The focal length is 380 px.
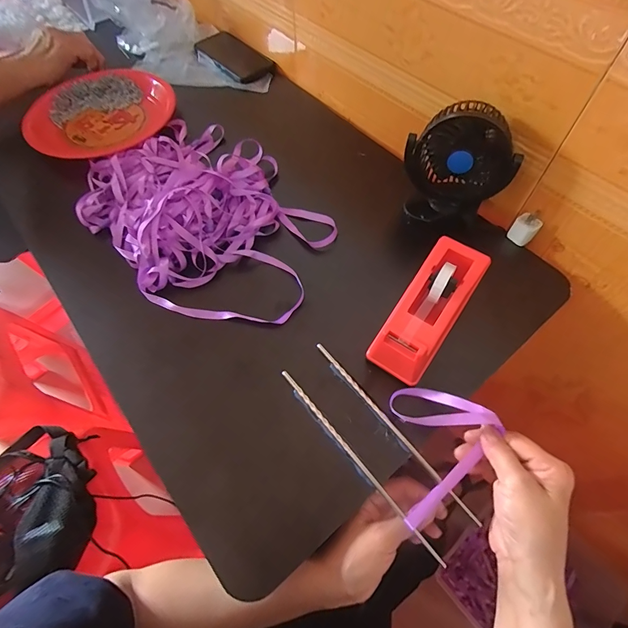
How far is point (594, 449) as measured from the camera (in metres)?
0.664

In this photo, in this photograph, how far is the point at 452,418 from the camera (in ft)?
1.149

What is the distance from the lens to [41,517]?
0.574 meters

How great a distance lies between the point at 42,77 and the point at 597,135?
89.2 centimetres

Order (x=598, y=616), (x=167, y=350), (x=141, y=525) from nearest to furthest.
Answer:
(x=167, y=350), (x=141, y=525), (x=598, y=616)

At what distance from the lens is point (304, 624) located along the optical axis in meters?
0.440

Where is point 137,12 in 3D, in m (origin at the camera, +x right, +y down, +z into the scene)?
(-0.345, -0.590, 0.734)

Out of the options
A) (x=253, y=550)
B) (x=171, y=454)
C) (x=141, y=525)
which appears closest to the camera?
(x=253, y=550)

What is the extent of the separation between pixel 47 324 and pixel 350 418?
128.0 cm

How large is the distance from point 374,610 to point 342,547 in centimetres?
16.5

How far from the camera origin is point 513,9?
365mm

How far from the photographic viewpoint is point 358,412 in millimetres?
383

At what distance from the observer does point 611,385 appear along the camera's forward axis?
1.789 feet

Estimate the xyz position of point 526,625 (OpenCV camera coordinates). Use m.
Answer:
(0.159, 0.233, 0.282)

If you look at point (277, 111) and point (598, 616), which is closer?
point (277, 111)

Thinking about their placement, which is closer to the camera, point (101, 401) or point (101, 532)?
point (101, 532)

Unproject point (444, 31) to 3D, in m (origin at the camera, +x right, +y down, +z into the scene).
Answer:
(0.151, -0.328, 0.432)

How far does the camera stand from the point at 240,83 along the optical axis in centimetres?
67.7

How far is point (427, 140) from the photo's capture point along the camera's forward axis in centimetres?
43.4

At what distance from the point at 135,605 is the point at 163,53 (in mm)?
901

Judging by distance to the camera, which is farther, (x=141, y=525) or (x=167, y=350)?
(x=141, y=525)

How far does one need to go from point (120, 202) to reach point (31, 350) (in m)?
0.904

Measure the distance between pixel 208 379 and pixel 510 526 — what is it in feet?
1.031
